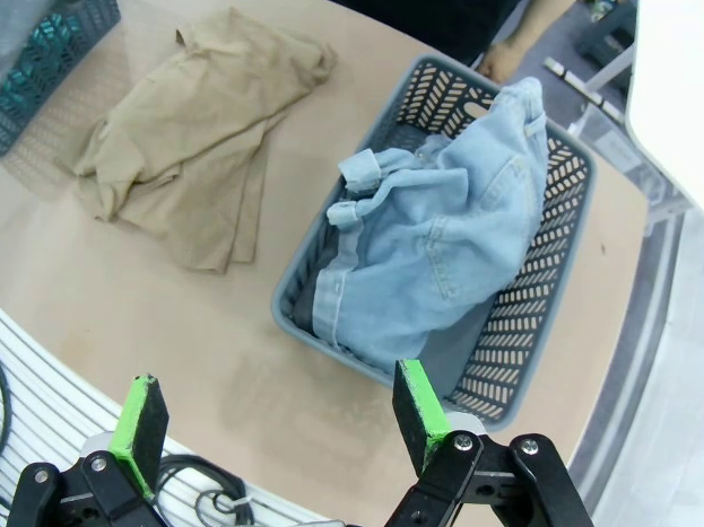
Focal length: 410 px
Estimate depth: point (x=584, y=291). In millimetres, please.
480 millimeters
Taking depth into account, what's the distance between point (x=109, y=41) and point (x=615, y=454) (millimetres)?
1983 millimeters
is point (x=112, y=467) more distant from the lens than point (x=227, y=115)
no
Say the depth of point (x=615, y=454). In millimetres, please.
1296 millimeters
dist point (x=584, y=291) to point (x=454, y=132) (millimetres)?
267 millimeters
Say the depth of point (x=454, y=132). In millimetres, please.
456 millimeters
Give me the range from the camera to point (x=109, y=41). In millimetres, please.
463 millimeters
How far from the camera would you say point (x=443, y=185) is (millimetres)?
314 millimeters
